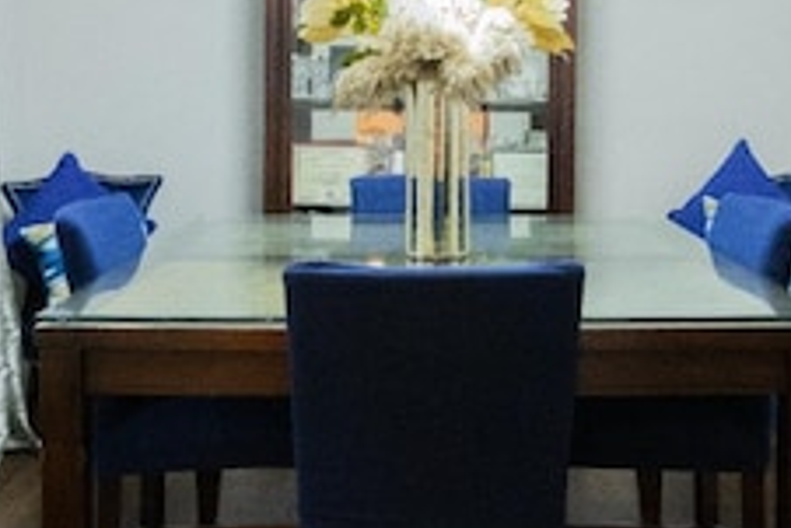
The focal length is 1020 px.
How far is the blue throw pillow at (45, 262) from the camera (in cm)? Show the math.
Endpoints: (35, 223), (65, 297)
Actual size ≈ 24.2 cm
Size in the image = √((65 - 35)² + (297 - 223)²) = 80 px
Depth = focal length × actual size / size in the image = 1020 × 24.2 / 80 = 308.6 cm
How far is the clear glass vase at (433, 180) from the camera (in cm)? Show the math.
Endpoints: (438, 79), (438, 261)
Actual size ≈ 39.0 cm
Size in the image = 261 - 79 = 182 px
Depth = focal length × actual size / size in the image = 1020 × 39.0 / 182 = 218.6 cm
